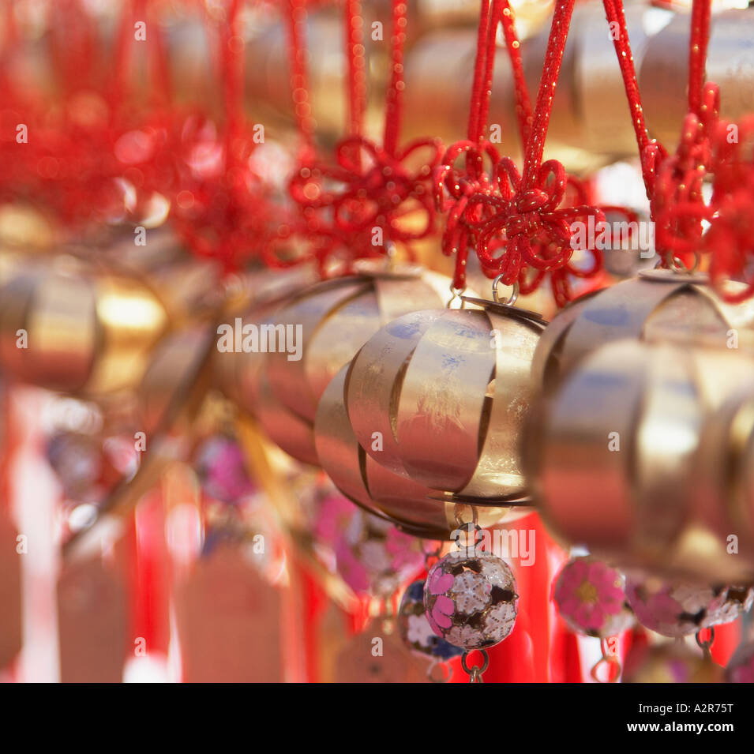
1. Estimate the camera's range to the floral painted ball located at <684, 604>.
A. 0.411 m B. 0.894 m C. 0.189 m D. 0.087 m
A. 0.411 m
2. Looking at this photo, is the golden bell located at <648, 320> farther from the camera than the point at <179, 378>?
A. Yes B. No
B. No
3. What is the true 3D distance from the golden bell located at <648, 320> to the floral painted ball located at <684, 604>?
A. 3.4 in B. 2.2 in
A. 3.4 in
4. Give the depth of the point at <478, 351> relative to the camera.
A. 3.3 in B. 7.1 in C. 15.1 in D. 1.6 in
C. 15.1 in
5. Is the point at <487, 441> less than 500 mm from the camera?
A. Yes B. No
A. Yes
